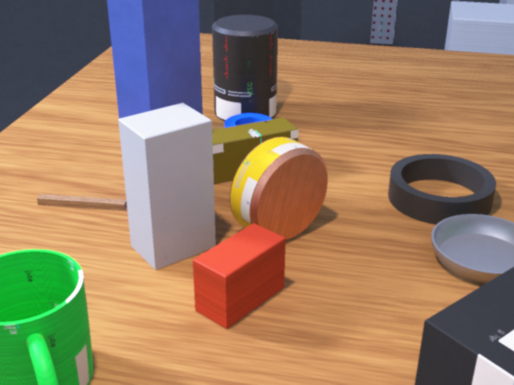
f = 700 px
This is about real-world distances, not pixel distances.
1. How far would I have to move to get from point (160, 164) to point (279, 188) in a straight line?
~10.0 cm
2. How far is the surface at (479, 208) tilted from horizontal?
~90 deg
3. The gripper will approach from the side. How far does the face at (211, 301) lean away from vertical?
~0 deg
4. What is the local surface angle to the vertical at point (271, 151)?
~74 deg
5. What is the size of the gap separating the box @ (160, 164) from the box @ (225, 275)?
~4.7 cm
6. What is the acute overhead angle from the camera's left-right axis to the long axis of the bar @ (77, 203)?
~7 deg
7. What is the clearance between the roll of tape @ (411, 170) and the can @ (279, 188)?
~7.4 cm
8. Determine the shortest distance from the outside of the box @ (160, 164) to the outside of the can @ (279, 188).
~1.4 cm
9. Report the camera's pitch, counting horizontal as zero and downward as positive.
~29 deg
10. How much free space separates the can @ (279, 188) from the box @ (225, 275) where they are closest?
~2.1 cm
